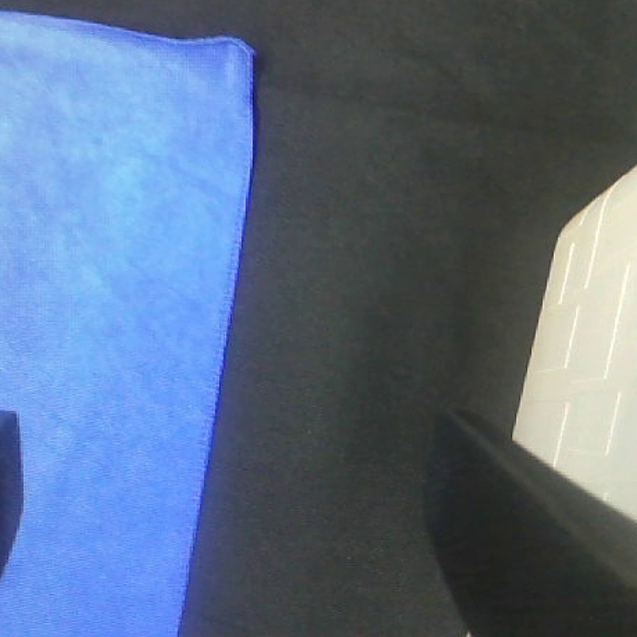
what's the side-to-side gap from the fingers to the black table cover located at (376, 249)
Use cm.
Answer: Measured left/right from the fingertips, the black table cover located at (376, 249) sits 10.0 cm to the right.
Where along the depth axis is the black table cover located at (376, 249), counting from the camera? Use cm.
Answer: The z-distance from the camera to the black table cover located at (376, 249) is 42.4 cm.
